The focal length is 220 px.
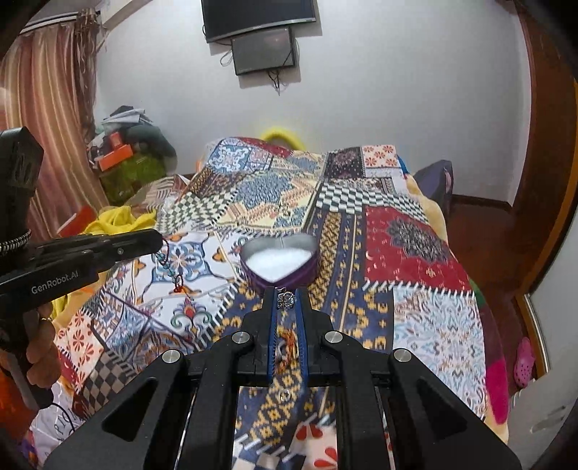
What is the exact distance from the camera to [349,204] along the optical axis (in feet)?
1.322

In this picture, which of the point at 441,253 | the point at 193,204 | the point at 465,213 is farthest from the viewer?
the point at 465,213

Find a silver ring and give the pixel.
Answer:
(287,300)

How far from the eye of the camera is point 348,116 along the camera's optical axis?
1.249 metres

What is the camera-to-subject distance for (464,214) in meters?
1.290

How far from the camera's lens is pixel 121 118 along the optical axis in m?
1.218

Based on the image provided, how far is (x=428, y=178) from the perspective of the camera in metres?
1.164

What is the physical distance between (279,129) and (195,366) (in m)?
1.558

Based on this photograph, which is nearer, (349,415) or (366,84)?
(349,415)

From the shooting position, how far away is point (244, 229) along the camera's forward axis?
377 mm

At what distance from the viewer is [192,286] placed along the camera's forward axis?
0.892ft

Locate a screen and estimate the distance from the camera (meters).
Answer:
[265, 49], 1.002 meters

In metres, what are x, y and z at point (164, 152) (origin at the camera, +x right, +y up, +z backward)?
(-0.977, 0.723, -1.576)

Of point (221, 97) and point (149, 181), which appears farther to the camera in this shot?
point (149, 181)

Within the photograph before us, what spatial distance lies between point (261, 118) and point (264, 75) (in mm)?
322

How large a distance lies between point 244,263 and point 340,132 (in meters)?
1.373

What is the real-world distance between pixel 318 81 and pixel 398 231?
4.241ft

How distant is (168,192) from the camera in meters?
1.031

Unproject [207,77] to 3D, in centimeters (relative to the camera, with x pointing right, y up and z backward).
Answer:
(-53.2, 115.3, -122.2)
